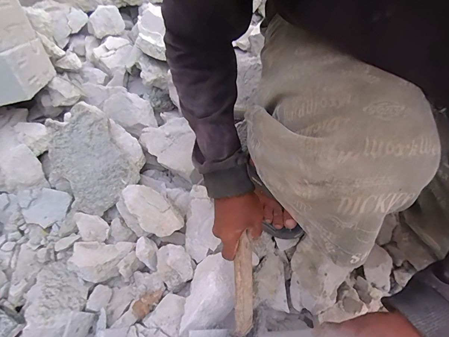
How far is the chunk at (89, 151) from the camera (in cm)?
65.0
